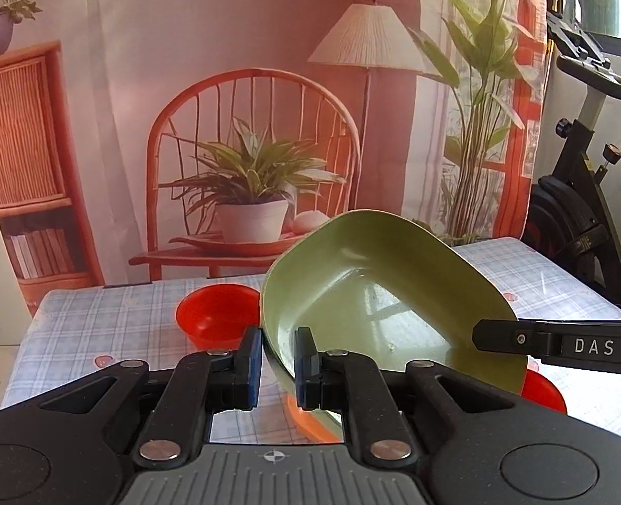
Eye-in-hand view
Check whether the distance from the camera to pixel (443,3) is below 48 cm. No.
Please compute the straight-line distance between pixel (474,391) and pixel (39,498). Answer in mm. 88 mm.
